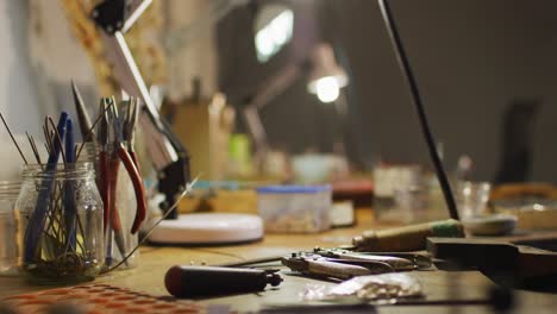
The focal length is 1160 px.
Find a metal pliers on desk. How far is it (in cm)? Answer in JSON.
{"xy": [348, 263], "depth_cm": 113.7}
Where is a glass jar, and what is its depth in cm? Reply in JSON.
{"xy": [60, 224], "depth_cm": 113.0}
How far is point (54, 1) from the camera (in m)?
1.614
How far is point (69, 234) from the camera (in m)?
1.130
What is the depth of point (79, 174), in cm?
114.7
